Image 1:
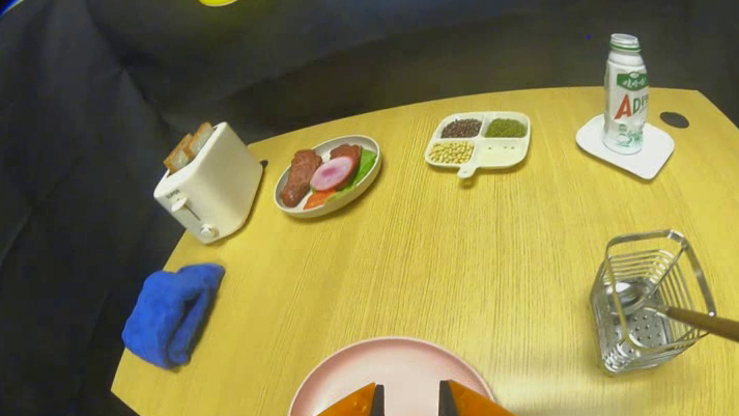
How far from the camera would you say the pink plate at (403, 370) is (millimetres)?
260 millimeters
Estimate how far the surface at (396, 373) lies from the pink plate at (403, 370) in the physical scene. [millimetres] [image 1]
7 millimeters
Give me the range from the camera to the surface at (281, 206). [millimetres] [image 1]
517 millimeters
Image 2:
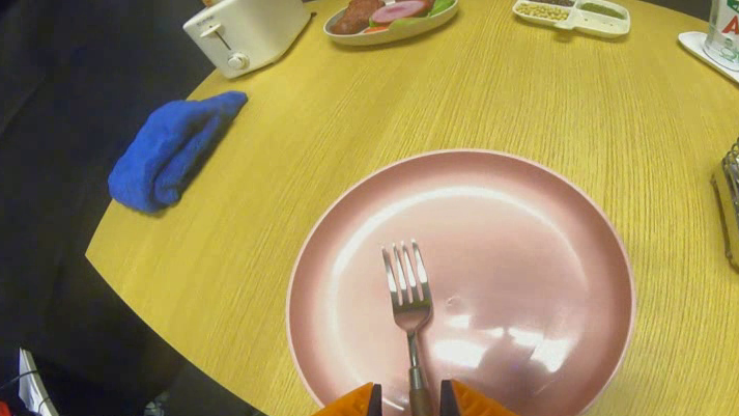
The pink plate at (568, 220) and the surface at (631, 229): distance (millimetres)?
46 millimeters
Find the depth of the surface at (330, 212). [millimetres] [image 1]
483 millimeters
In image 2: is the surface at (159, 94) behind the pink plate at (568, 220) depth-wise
Yes
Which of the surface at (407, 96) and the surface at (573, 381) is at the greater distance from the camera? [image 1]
The surface at (407, 96)
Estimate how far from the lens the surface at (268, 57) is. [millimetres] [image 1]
720 millimeters
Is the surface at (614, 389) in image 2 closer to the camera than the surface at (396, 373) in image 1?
Yes
